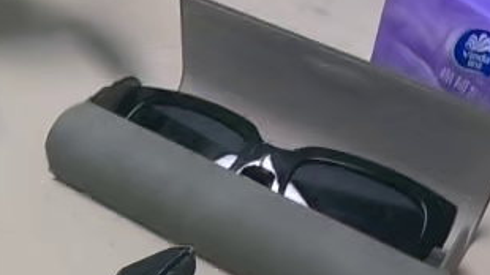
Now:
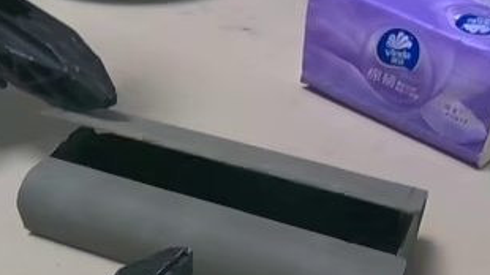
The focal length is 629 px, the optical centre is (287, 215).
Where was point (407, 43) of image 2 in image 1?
[488, 46]
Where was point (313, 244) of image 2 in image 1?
[348, 240]
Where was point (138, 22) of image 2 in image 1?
out of view
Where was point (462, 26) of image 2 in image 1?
out of view
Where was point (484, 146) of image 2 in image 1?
out of view
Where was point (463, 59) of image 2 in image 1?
out of view
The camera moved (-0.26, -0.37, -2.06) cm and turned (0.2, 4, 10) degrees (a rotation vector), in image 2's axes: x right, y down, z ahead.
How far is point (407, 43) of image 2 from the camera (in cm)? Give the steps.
Same point in image 1: (488, 46)
Lens distortion: small
Corrected for the turn = (488, 46) rotated by (-0.2, -4, -10) degrees = (409, 23)
Disparity in y = 23 - 43 = -20 px
Pixels from centre = 23 - 215 = -192 px
Depth = (focal length · move down - pixels from centre · move ahead) / disparity = (629 · (-0.37) - (-192) · (-2.06)) / (-20) = (-232.73 - 395.52) / (-20) = -628.25 / (-20) = 31.4 cm
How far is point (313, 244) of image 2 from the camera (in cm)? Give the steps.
Same point in image 1: (348, 240)
Lens distortion: small
Corrected for the turn = (348, 240) rotated by (-0.2, -4, -10) degrees = (308, 235)
Disparity in y = 235 - 244 = -9 px, too small to triangulate
Depth by eye ≈ 22.3 cm
